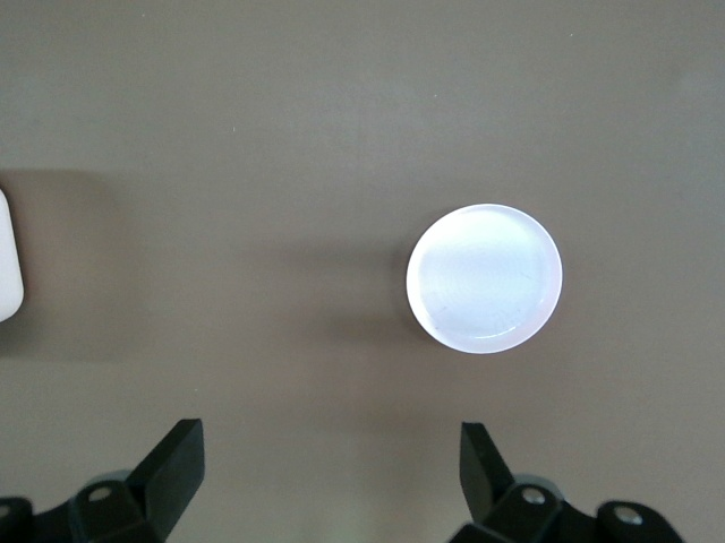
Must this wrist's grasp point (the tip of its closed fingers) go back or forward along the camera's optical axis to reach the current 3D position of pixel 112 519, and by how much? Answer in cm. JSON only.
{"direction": "back", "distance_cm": 6.6}

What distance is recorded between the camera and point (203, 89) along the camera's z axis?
0.517 metres

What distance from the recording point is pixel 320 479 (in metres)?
0.617

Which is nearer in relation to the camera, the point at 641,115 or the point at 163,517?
the point at 163,517

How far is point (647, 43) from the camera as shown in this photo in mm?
480

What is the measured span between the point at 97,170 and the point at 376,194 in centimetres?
35.0

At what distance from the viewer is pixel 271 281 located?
56.1 cm

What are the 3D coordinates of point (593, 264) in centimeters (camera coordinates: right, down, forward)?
(27.9, -1.1, 53.4)

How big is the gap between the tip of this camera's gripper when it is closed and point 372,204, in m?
0.398

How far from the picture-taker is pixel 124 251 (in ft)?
1.853

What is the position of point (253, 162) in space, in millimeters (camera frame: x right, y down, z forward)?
(-136, -135, 532)

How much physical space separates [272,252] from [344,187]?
0.405 feet

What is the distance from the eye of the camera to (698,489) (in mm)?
587

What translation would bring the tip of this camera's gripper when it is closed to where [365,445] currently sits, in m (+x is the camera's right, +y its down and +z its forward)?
(0.011, 0.177, 0.439)

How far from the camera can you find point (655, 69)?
48.5 centimetres

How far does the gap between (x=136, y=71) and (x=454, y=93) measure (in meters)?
0.377

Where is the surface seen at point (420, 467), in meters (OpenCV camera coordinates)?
(0.077, 0.270, 0.605)

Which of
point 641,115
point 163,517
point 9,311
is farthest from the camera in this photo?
point 9,311

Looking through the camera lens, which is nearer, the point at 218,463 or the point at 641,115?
the point at 641,115

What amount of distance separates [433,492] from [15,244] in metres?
0.655

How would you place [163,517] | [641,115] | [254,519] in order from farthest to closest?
1. [254,519]
2. [641,115]
3. [163,517]

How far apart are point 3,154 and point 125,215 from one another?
16.8cm

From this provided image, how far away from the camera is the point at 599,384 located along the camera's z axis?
1.854 feet

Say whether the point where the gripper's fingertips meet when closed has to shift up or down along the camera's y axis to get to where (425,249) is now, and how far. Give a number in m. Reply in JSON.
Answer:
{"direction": "up", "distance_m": 0.088}

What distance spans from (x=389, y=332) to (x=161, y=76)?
41.6 cm

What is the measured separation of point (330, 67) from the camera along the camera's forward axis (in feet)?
1.653

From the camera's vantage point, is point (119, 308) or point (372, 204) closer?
point (372, 204)
